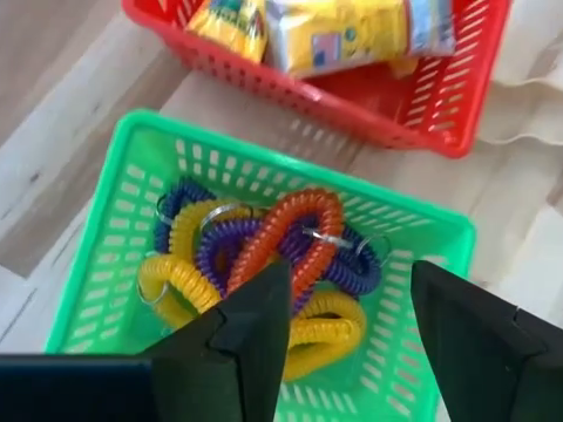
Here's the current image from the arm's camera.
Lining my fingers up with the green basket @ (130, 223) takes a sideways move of 8.8 cm left.
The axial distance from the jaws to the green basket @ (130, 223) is 5.1 cm.
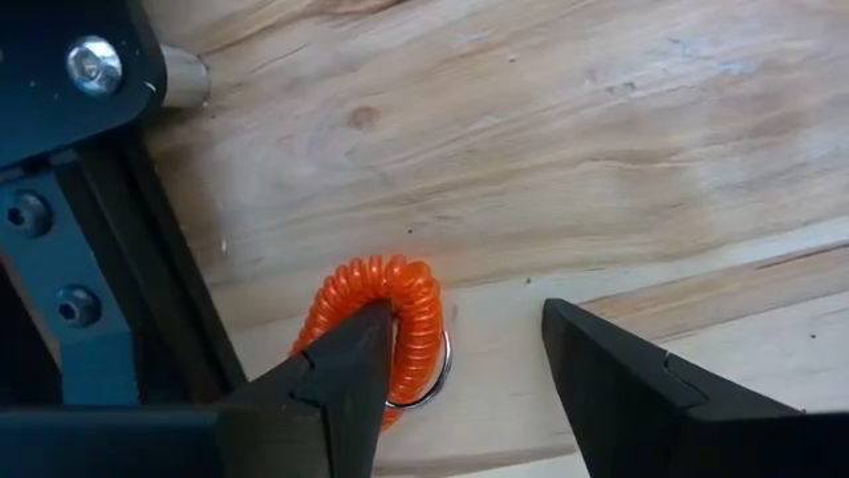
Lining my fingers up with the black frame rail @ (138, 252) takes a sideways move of 7.3 cm left.
